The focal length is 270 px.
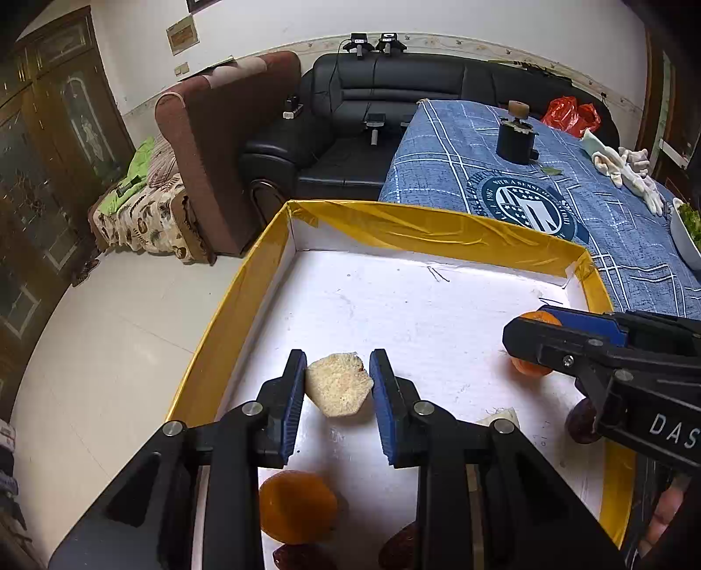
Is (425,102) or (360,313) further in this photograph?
(425,102)

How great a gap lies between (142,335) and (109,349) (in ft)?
0.94

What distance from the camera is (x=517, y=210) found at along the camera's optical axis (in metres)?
0.23

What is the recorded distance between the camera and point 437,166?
280 millimetres

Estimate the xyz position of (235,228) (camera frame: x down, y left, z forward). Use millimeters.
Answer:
(-290, 496, 1239)

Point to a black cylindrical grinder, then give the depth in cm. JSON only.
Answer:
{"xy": [515, 138], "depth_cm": 27.8}

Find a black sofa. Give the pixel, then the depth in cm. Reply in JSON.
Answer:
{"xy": [373, 109], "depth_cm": 113.8}

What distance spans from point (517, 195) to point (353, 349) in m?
0.26

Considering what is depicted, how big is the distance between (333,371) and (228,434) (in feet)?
0.18

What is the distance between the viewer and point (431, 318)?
0.520 ft

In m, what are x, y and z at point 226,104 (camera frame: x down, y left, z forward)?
(-0.766, 0.462, 0.870)

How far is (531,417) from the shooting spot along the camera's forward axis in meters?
0.11

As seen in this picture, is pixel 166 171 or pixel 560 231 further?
pixel 166 171

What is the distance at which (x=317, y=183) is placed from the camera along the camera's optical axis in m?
1.03

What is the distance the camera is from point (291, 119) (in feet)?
3.76

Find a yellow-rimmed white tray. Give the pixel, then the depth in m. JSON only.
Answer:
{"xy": [394, 224], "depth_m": 0.173}

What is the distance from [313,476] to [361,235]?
0.15 m

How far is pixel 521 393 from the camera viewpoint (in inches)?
4.73

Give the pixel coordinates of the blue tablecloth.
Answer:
(613, 228)

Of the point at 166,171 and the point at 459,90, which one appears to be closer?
the point at 459,90

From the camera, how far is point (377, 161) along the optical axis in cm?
106.1
